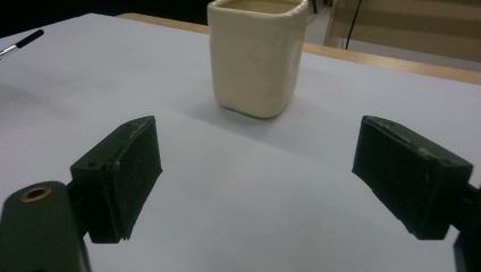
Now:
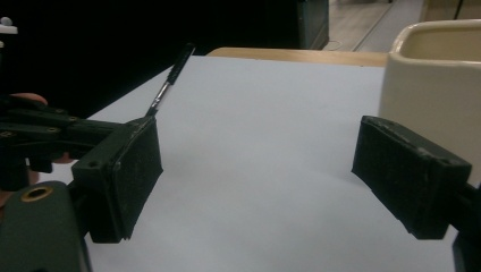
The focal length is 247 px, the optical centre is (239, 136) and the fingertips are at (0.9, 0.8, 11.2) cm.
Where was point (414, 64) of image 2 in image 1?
[225, 11]
